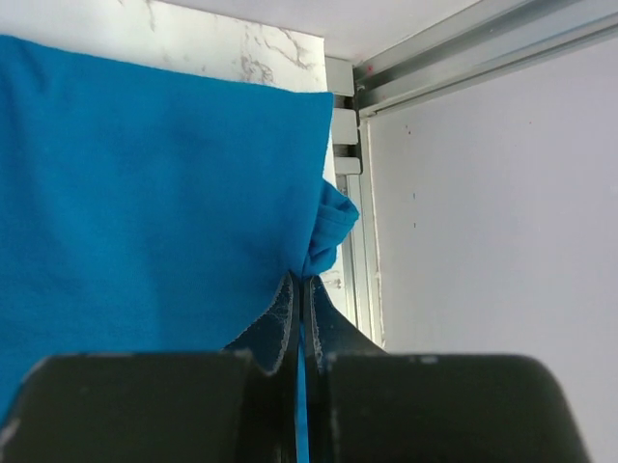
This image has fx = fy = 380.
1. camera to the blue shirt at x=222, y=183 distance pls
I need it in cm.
14.7 cm
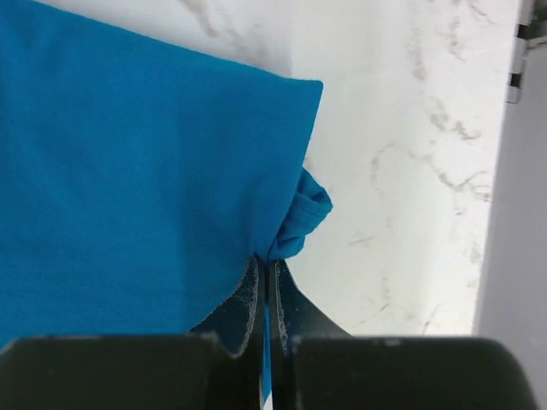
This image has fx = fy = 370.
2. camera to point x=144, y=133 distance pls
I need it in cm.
14.0 cm
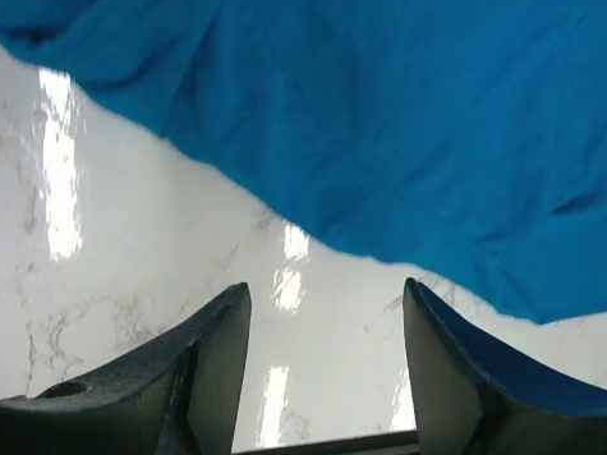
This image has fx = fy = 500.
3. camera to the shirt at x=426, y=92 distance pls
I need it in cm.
23.5 cm
